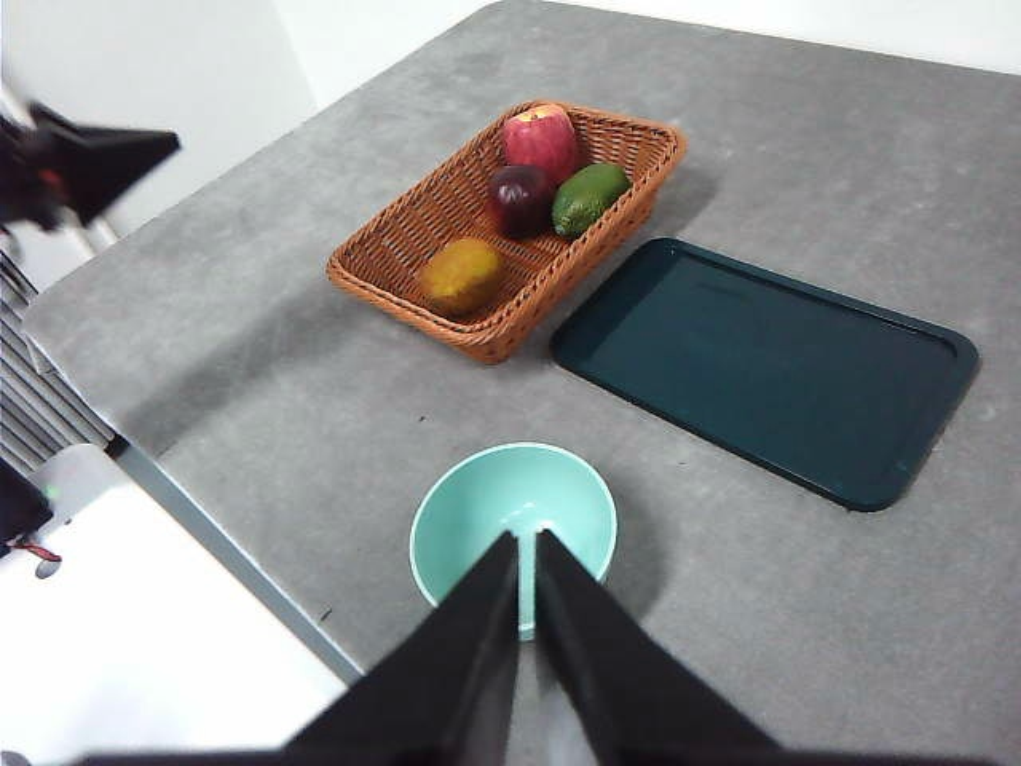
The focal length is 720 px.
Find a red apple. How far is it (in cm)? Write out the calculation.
Position in the image: (540, 139)
Edge pixels: (503, 144), (576, 144)
Span in the image = 576 - 503 = 73 px
Actual span ≈ 6.7 cm
Depth = focal length * actual span / span in the image = 720 * 6.7 / 73 = 66.1 cm
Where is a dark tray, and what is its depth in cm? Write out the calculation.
Position in the image: (831, 390)
Edge pixels: (610, 278), (936, 436)
Span in the image = sqrt((936 - 610)^2 + (436 - 278)^2) = 362 px
Actual span ≈ 26.6 cm
Depth = focal length * actual span / span in the image = 720 * 26.6 / 362 = 52.9 cm
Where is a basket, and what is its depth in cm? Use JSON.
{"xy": [377, 264], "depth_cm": 62.0}
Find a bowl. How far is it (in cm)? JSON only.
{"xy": [527, 487], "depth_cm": 44.7}
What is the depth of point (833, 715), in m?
0.366
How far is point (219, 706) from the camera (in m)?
0.430
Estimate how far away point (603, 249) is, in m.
0.598
